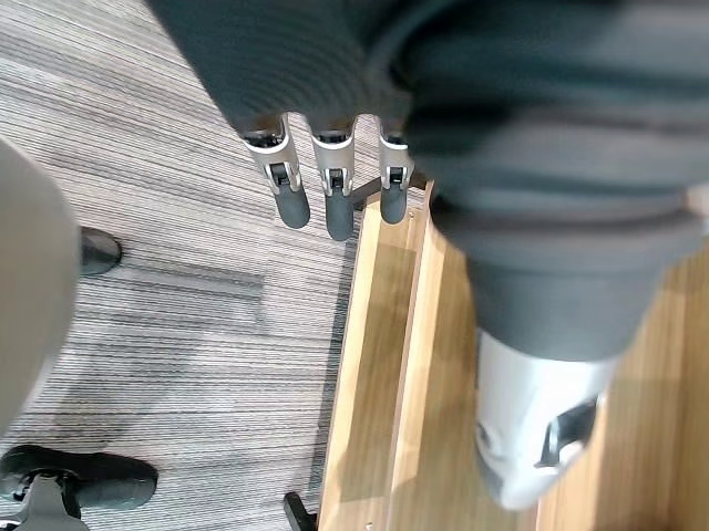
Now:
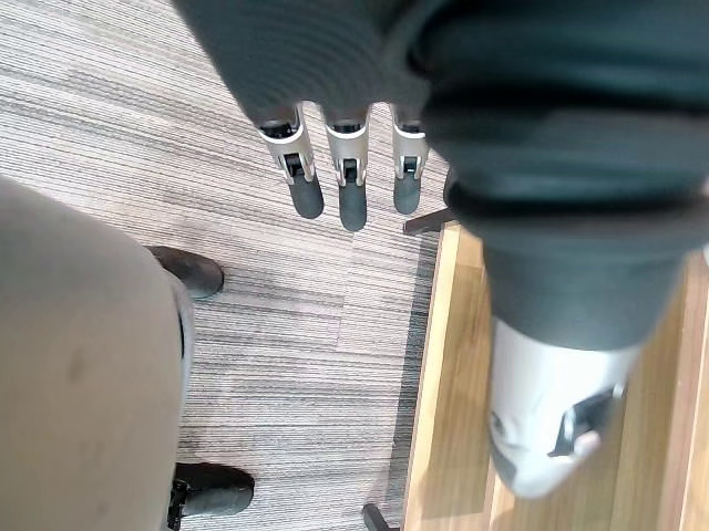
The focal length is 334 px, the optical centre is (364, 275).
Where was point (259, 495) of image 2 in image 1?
[164, 487]
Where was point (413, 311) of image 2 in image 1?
[340, 293]
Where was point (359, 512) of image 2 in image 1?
[279, 502]
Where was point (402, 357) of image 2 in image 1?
[328, 340]
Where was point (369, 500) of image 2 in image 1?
[290, 489]
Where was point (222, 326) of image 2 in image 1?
[118, 305]
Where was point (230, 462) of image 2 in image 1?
[130, 453]
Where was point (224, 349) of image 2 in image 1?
[121, 329]
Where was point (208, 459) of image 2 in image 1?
[104, 449]
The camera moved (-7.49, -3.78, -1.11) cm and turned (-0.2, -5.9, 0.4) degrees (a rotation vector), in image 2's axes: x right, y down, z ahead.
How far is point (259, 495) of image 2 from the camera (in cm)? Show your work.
In image 1: (164, 487)
Lens distortion: small
With the camera's turn undone = (164, 487) rotated by (0.2, 5.9, -0.4) degrees = (210, 475)
Shift in x = 210 - 259 = -49 px
Pixels from centre = 210 - 364 = -154 px
Depth = (focal length · move right - pixels from centre · move ahead) / shift = (334 · (-7.49) - (-154) · (-1.11)) / (-49) = (-2501.66 - 170.94) / (-49) = -2672.6 / (-49) = 54.5 cm
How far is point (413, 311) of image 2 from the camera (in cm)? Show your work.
In image 1: (340, 293)
Lens distortion: small
With the camera's turn undone = (340, 293) rotated by (0.2, 5.9, -0.4) degrees = (375, 292)
Shift in x = 375 - 413 = -38 px
Pixels from centre = 375 - 364 = 11 px
Depth = (focal length · move right - pixels from centre · move ahead) / shift = (334 · (-7.49) - 11 · (-1.11)) / (-38) = (-2501.66 - (-12.21)) / (-38) = -2489.45 / (-38) = 65.5 cm
